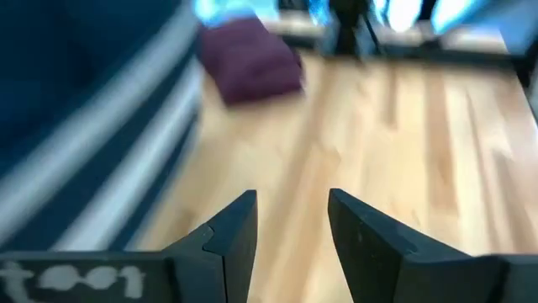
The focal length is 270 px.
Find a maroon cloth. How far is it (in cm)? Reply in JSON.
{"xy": [250, 63], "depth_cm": 53.4}
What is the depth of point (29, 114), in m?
0.415
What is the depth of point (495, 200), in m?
0.398
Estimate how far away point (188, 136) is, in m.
0.445
